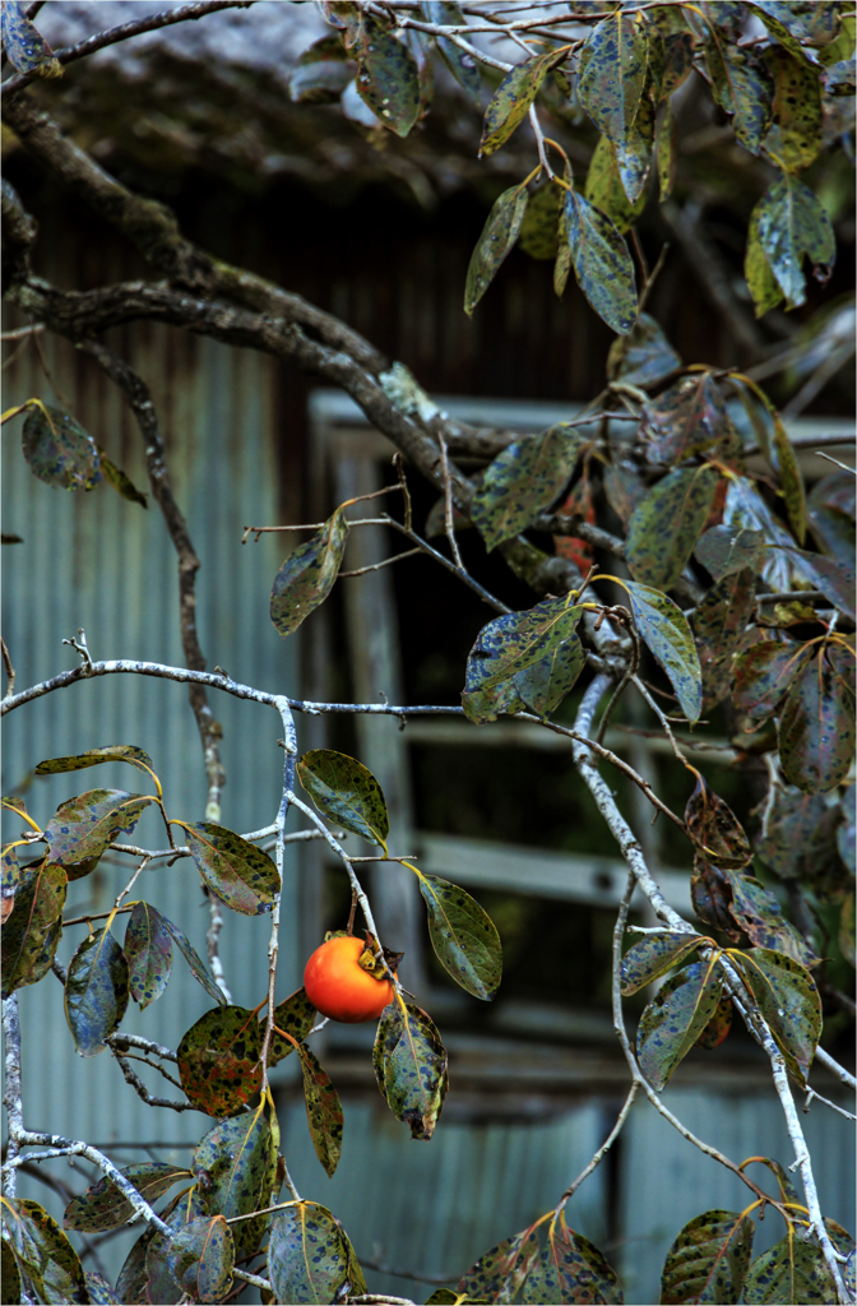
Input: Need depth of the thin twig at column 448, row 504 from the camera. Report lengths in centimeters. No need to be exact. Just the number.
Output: 101
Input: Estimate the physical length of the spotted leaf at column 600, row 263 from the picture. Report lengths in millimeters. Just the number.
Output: 102
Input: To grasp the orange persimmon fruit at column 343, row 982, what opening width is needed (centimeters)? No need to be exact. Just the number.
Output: 5
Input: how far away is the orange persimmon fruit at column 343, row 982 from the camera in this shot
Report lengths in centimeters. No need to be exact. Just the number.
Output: 77
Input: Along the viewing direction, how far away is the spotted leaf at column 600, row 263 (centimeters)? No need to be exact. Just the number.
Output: 92
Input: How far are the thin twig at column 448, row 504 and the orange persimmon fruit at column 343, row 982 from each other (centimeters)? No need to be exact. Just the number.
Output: 38
